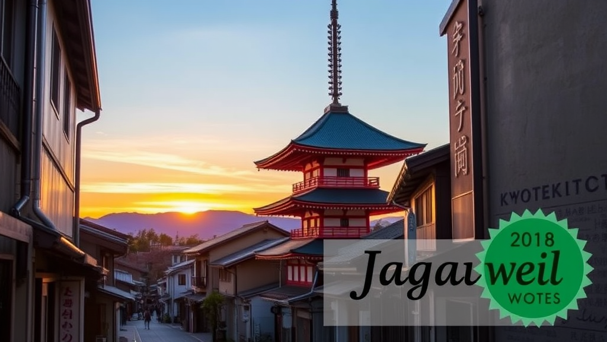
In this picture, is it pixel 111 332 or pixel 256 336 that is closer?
pixel 111 332

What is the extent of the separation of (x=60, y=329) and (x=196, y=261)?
44449mm

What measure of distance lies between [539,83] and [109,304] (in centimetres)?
2105

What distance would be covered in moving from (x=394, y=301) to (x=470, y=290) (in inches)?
272

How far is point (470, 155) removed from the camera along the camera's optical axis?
12.5m

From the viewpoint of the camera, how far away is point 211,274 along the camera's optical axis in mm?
54062

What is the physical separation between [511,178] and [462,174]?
2.24m

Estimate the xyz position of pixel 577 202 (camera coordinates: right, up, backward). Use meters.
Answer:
(3.41, -0.39, -8.94)

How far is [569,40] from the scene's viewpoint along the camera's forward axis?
9.04m

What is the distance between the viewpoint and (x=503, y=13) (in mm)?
11148

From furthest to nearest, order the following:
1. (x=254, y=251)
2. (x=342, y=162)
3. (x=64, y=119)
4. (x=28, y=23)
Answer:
(x=254, y=251) → (x=342, y=162) → (x=64, y=119) → (x=28, y=23)

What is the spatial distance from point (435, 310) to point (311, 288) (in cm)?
1853

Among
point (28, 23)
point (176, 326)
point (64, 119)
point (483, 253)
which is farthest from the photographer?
point (176, 326)

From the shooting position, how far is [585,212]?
28.6ft

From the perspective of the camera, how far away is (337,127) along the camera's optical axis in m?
38.1

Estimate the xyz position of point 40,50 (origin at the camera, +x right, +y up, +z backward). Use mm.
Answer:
(-3155, 1448, -8609)

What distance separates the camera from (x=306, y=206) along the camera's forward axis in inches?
1399

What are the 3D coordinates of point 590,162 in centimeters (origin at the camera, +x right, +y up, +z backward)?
(347, 10, -866)

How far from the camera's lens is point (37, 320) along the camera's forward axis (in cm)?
1034

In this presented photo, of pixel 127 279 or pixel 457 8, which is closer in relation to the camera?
pixel 457 8

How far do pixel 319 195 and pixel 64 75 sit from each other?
23.0 m

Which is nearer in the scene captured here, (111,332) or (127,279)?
(111,332)

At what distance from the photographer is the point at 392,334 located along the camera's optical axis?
1886 cm
